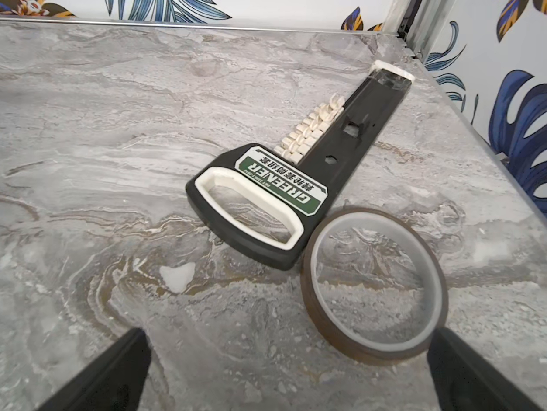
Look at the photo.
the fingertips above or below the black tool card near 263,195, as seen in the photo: Below.
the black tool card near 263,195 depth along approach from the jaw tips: 4.8 inches.
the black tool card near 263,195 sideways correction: Left 1.0 inches.
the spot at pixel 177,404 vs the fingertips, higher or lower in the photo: Lower.
